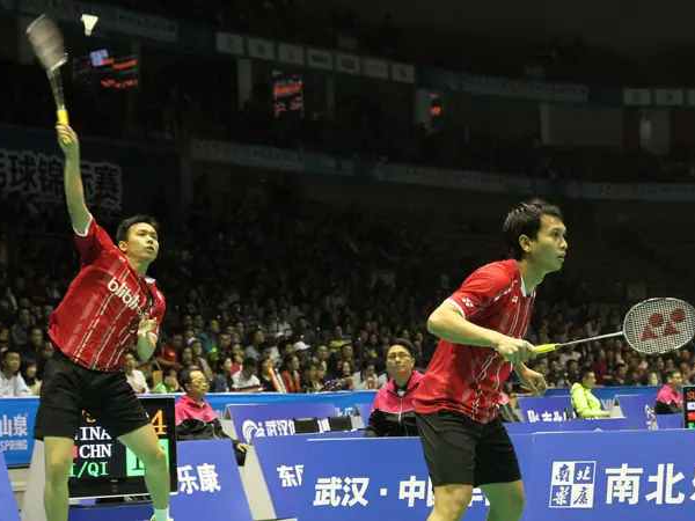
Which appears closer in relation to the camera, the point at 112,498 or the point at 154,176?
the point at 112,498

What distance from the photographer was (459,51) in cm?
3435

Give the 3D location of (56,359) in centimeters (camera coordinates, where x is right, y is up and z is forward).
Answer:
(-146, -49, 633)

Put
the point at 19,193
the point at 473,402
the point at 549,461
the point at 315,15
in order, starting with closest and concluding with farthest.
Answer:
the point at 473,402 → the point at 549,461 → the point at 19,193 → the point at 315,15

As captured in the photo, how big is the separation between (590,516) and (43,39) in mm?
4156

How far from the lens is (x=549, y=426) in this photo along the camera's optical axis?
10.4 meters

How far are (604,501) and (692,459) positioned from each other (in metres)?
0.60

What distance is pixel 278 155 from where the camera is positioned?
88.1 feet

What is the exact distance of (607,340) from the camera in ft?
84.5

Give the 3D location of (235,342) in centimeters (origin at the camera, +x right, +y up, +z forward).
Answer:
(-159, -116, 1805)

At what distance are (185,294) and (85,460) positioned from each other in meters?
12.5

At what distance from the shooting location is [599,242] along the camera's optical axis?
1366 inches

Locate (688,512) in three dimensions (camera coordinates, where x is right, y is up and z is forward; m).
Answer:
(2.03, -1.50, 7.62)

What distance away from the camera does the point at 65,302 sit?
21.1 feet

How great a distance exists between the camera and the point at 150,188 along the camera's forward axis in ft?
81.7

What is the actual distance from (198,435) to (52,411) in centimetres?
462

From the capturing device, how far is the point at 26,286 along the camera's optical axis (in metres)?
18.0

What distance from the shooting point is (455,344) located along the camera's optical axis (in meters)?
5.20

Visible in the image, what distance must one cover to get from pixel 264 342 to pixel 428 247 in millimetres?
11053

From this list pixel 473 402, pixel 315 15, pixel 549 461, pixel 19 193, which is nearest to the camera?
pixel 473 402

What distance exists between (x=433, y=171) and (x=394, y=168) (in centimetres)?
138

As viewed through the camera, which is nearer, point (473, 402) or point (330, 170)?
point (473, 402)

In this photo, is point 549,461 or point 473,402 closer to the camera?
point 473,402
